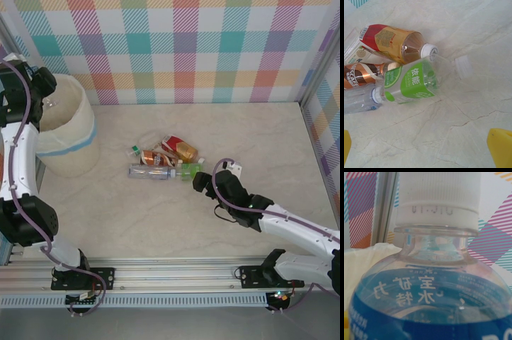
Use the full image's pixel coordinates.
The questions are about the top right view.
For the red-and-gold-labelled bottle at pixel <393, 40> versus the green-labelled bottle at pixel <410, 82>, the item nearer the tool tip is the green-labelled bottle.
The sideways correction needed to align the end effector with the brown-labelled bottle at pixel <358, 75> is 0.122 m left.
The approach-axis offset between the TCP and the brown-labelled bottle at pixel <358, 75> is 0.195 m.
